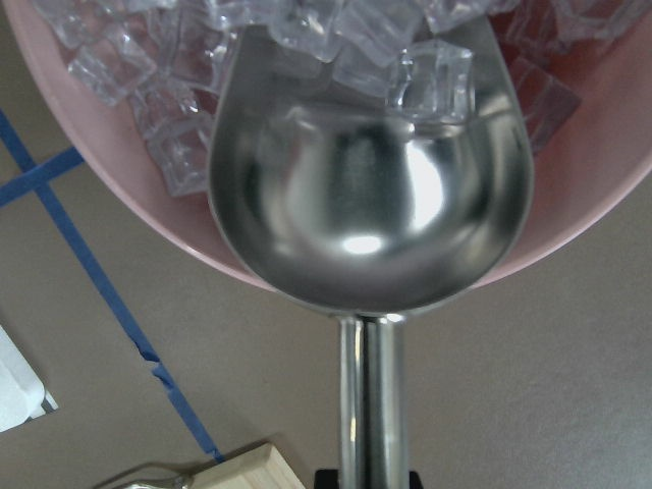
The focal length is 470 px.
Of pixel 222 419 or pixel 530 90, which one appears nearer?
pixel 530 90

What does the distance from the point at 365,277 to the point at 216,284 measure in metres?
0.16

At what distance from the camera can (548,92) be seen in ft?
0.53

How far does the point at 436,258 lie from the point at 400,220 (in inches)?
0.56

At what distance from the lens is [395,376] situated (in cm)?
11.7

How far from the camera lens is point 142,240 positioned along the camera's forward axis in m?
0.27

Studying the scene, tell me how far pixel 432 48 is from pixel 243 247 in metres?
0.08

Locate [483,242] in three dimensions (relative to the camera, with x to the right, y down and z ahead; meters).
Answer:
(0.044, 0.000, 0.133)

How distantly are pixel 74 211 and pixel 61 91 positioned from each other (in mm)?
143

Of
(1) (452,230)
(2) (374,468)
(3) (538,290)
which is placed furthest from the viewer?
(3) (538,290)

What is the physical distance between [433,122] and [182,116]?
0.09 m

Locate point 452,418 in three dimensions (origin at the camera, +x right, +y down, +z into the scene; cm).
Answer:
(7.6, 10.6, 28.3)

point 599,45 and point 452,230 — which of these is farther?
point 599,45

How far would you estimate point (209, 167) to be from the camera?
0.445ft

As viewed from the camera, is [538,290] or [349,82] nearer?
[349,82]

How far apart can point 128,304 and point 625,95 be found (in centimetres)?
26.3

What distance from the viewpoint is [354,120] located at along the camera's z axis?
13.5 cm

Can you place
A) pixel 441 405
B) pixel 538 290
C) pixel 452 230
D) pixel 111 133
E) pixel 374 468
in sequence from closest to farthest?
1. pixel 374 468
2. pixel 452 230
3. pixel 111 133
4. pixel 538 290
5. pixel 441 405

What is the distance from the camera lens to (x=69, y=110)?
0.462 ft

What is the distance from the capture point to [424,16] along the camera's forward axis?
0.462ft

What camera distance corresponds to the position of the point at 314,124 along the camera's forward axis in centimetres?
13.5

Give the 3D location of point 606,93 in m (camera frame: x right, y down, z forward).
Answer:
(0.089, -0.048, 0.150)

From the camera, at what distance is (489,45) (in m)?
0.14
